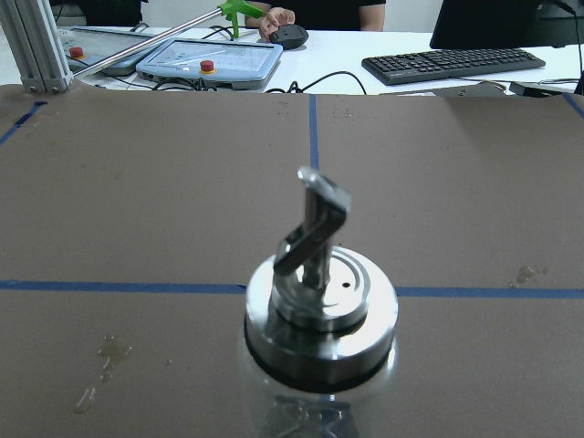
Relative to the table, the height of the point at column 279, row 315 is 6.5 in.
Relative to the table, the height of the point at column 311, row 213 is 7.8 in.
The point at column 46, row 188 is 0.0 in above the table.
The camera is 10.8 in above the table.
